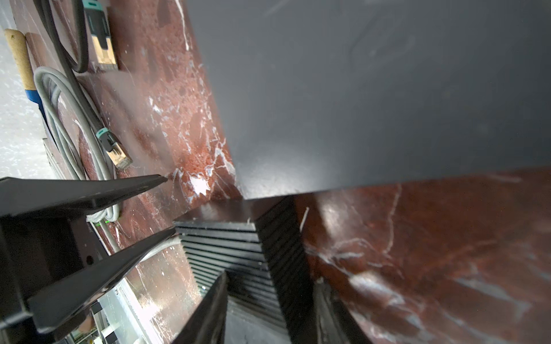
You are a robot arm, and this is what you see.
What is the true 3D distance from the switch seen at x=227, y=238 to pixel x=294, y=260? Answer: 3.2 centimeters.
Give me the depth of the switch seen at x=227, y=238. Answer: 8.6 centimeters.
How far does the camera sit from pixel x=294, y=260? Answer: 8.8 centimeters.
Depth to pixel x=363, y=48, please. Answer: 4.1 centimeters.
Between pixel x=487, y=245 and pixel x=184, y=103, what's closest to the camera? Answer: Pixel x=487, y=245.
